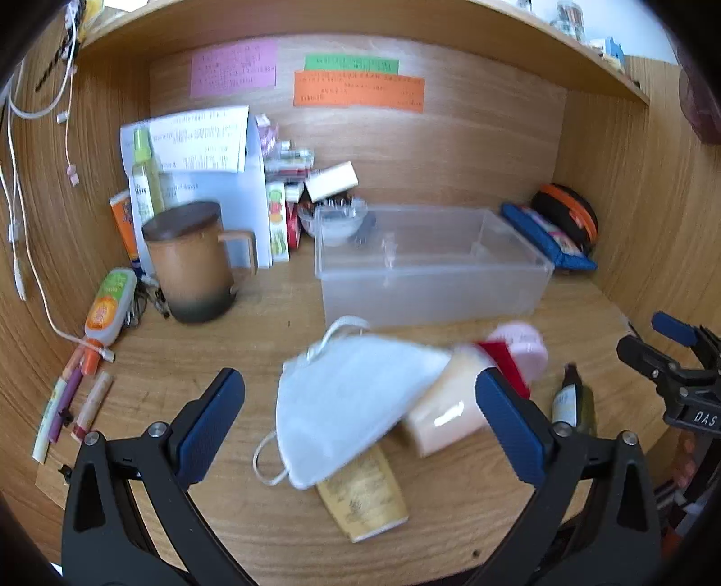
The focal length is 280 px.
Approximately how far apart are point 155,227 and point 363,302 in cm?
21.5

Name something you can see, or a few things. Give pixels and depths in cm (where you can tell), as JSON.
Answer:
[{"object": "yellow tube", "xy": [365, 501], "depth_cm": 12.8}, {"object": "white face mask", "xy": [347, 405], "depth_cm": 14.8}, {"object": "orange-green tube", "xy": [108, 306]}, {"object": "brown lidded mug", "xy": [189, 261], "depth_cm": 22.6}, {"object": "peach packet", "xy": [446, 410], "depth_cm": 14.9}, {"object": "clear plastic bin", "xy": [433, 266]}]

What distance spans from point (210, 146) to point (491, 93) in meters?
0.456

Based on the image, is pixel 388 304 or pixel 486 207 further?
pixel 486 207

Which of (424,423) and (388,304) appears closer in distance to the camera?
(424,423)

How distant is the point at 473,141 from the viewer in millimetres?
413

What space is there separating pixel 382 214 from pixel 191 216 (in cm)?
23.9

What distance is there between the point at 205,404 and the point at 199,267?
20.0 centimetres

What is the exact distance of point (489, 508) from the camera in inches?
5.23

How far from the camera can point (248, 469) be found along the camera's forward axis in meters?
0.156

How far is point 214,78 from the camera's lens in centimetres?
29.5

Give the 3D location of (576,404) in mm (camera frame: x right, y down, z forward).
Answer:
(174, 90, 157)

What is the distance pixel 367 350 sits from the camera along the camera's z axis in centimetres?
17.5

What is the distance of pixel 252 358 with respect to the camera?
0.241 meters

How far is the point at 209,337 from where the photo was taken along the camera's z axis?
0.841 feet

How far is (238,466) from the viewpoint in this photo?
157 millimetres

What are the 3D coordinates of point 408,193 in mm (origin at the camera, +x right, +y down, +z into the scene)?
(86, -175, 465)

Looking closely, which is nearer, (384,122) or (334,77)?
(334,77)
